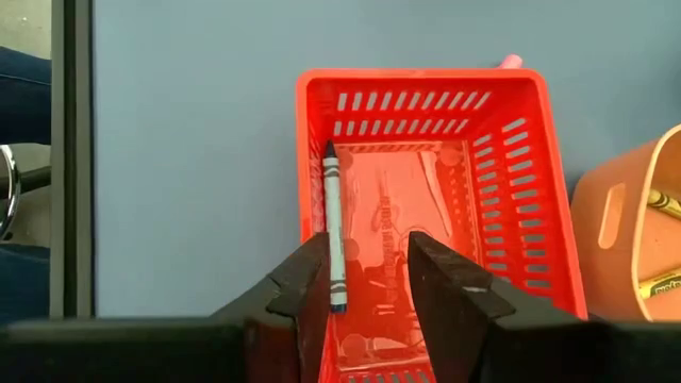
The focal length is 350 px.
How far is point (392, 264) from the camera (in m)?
0.191
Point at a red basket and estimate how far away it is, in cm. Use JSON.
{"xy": [511, 192], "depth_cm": 17.3}
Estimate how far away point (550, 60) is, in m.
0.224
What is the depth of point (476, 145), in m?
0.197
